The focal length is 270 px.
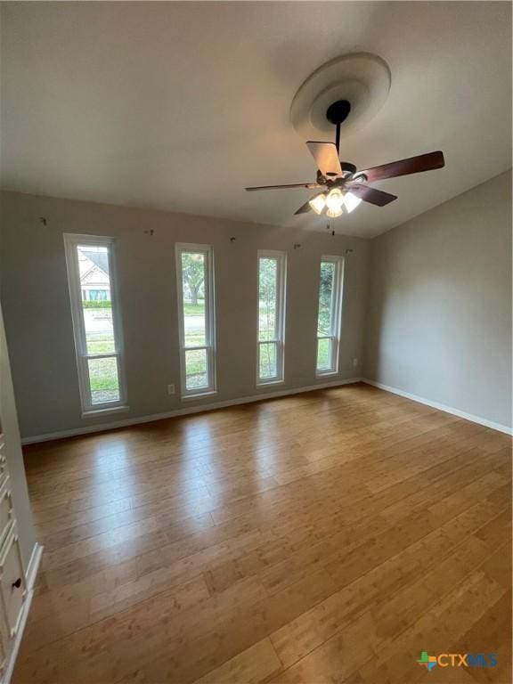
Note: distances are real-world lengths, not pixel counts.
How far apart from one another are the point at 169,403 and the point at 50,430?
4.19ft

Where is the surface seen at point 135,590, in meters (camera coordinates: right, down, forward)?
(-0.66, 1.35, 1.44)

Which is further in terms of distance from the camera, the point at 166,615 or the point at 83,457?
the point at 83,457

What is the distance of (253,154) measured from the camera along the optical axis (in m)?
2.36

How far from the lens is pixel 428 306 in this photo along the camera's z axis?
12.6 feet

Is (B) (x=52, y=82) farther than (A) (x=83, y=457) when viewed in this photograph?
No

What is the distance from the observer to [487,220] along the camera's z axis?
10.4 ft

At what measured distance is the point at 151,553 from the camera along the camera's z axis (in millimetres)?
1653

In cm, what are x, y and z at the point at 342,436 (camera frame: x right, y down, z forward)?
(99, 109, 304)

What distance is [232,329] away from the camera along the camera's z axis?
3.73m

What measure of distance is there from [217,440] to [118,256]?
2335 mm

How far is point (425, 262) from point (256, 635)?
4376 millimetres

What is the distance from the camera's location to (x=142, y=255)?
3.09 m

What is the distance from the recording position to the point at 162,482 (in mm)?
2303

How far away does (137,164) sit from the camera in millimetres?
2354

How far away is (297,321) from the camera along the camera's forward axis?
166 inches

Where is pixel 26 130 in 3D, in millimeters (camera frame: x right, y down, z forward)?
(-1637, -1504, 1886)

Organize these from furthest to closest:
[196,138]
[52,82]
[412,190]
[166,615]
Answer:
[412,190], [196,138], [52,82], [166,615]

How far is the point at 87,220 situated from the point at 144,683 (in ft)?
11.4

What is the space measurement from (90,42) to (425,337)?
14.7 feet

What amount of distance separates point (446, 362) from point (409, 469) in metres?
1.95

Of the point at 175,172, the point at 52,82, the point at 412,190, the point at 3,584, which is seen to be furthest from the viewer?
the point at 412,190

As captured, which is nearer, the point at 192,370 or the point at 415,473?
the point at 415,473
